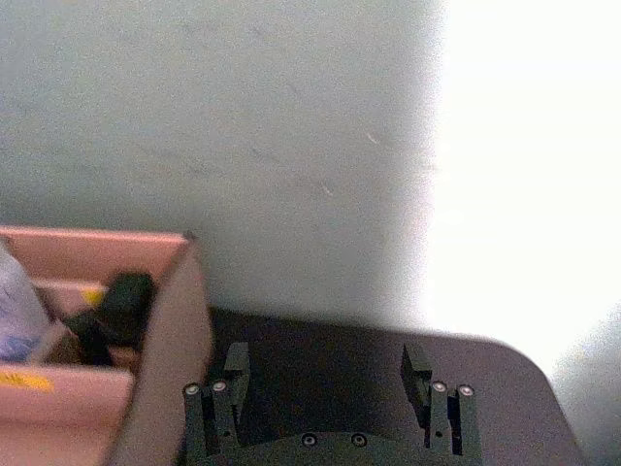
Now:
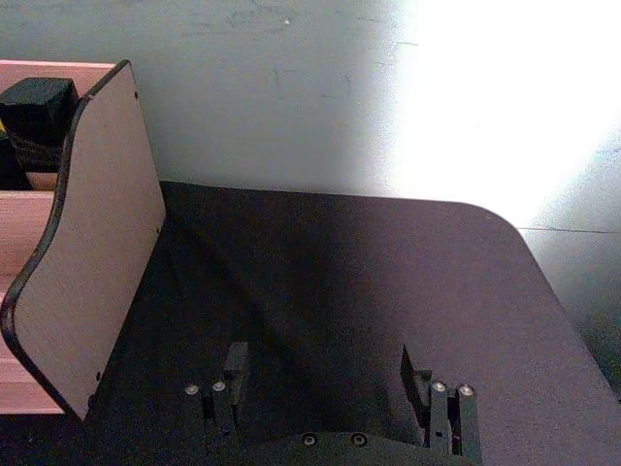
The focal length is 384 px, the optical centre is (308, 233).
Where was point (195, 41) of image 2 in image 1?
[248, 202]
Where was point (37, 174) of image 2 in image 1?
[121, 352]
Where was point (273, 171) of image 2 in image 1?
[310, 301]
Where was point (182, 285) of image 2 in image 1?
hidden
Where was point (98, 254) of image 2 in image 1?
[159, 415]
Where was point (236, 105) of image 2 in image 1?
[280, 249]
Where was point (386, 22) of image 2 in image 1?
[414, 193]
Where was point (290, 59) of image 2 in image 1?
[329, 217]
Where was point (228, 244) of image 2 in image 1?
[268, 382]
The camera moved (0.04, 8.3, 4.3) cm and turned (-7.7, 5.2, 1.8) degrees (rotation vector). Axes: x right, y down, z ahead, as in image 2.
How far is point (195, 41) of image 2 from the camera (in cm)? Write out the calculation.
Same point in image 1: (248, 202)
Lens distortion: small
Without the rotation = (248, 202) rotated by (7.7, -5.2, -1.8) degrees = (208, 151)
Shift in y = 151 - 41 = 110 px
Pixels from centre = 151 - 233 = -82 px
Depth = (focal length * move down - pixels from centre * move ahead) / shift = (384 * 8.3 - (-82) * 4.3) / 110 = (3187.2 - (-352.6)) / 110 = 3539.8 / 110 = 32.2 cm
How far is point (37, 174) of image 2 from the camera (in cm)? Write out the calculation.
Same point in image 1: (121, 352)
Lens distortion: small
Without the rotation = (121, 352) rotated by (7.7, -5.2, -1.8) degrees = (86, 308)
Shift in y = 308 - 174 = 134 px
Pixels from centre = 308 - 233 = 75 px
Depth = (focal length * move down - pixels from centre * move ahead) / shift = (384 * 8.3 - 75 * 4.3) / 134 = (3187.2 - 322.5) / 134 = 2864.7 / 134 = 21.4 cm
